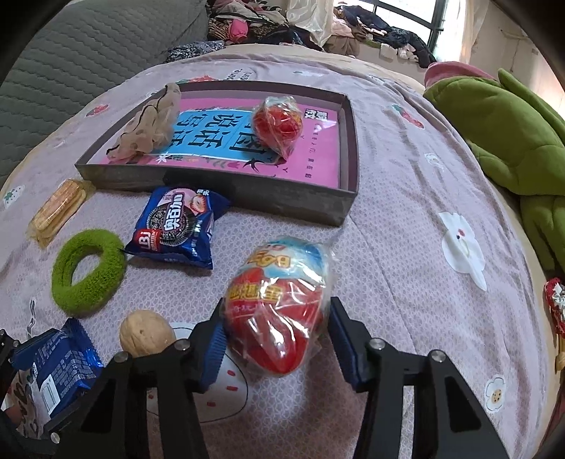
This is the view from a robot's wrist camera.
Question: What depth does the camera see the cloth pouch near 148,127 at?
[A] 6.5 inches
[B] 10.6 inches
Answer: [A]

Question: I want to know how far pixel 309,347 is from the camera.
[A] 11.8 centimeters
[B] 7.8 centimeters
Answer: [B]

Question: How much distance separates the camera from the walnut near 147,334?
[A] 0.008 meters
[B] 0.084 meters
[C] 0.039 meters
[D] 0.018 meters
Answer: [B]

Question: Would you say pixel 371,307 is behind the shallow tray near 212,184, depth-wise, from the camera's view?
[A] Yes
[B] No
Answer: [B]

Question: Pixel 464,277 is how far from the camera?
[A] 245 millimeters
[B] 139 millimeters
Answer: [B]

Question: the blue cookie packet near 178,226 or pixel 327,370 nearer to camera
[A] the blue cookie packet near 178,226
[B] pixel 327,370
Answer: [B]

